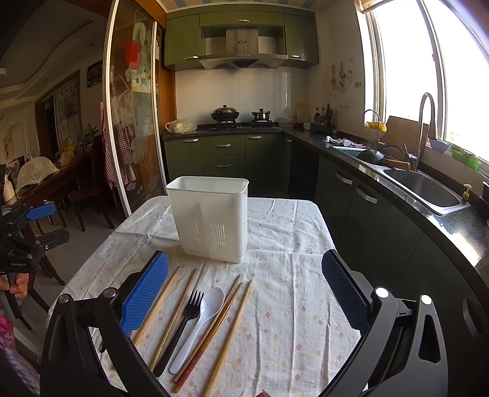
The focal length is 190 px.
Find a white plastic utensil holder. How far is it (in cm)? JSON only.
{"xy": [211, 217], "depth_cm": 32.0}
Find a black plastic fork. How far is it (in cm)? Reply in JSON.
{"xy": [186, 318], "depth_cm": 24.8}
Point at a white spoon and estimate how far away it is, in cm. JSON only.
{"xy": [202, 318], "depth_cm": 25.3}
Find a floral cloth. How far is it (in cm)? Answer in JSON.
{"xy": [290, 305], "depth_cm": 27.0}
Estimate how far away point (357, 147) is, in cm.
105.4
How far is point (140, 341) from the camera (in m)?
0.198
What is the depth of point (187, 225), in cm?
34.6
